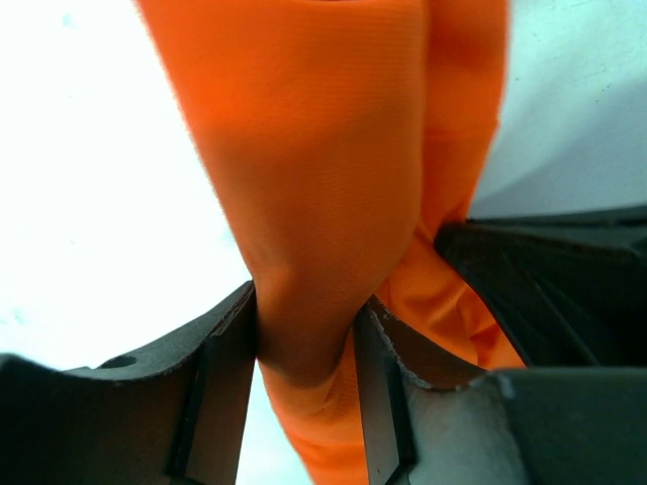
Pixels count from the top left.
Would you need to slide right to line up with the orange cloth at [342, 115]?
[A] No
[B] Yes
[B] Yes

